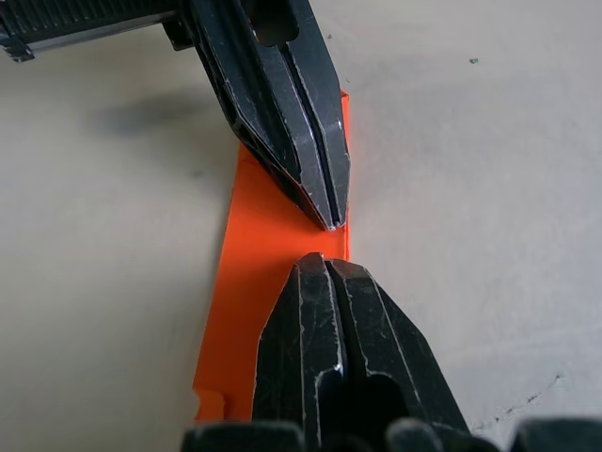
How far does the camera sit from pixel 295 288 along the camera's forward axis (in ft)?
0.256

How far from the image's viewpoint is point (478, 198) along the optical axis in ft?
0.411

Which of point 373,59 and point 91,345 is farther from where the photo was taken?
point 373,59

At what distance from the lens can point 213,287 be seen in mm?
102

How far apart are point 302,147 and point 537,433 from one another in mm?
77

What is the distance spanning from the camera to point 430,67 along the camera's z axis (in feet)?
0.511

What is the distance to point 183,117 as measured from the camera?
12.9cm

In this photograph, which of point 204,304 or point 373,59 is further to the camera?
point 373,59

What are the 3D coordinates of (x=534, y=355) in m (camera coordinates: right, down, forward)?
(0.065, 0.037, 0.101)

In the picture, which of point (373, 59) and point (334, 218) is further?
point (373, 59)

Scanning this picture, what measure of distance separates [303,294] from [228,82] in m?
0.058

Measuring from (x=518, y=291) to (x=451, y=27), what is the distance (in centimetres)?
12.6

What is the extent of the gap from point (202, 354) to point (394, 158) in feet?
0.291

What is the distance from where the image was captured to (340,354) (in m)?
0.061

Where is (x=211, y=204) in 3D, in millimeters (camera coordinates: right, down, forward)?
(-28, -6, 115)

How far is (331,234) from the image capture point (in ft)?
0.365

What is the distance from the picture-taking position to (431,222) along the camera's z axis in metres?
0.119

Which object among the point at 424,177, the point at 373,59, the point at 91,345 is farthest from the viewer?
the point at 373,59

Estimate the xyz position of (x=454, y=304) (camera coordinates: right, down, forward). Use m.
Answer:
(0.044, 0.023, 0.106)

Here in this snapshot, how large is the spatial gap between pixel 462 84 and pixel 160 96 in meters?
0.120

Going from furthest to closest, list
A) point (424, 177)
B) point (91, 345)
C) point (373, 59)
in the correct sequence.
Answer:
point (373, 59)
point (424, 177)
point (91, 345)

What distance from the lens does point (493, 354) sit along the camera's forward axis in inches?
3.96

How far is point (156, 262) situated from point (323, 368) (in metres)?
0.066
